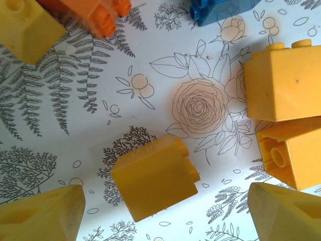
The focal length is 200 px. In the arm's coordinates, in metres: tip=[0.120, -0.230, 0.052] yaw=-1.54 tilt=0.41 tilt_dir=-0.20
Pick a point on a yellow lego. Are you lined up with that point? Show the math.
Yellow lego: at (154, 177)
Where the gripper would land: (165, 188)
Offset right in the picture ≈ -0.005 m
Offset up in the picture ≈ 0.006 m
Picture right, in the arm's axes = (cos(yaw), sin(yaw)) = (cos(-1.54), sin(-1.54)) = (0.031, -1.000)
Picture up, in the arm's axes = (-sin(yaw), cos(yaw)) = (1.000, 0.031)
Move = offset right · picture right + offset up · picture up = -0.005 · (0.031, -1.000) + 0.006 · (1.000, 0.031) = (0.006, 0.005) m
Goal = tip + move = (0.120, -0.230) + (0.006, 0.005) = (0.126, -0.225) m
Length of the move = √(0.006² + 0.005²) = 0.008 m
Lined up (within 0.02 m)? 0.008 < 0.02, so yes
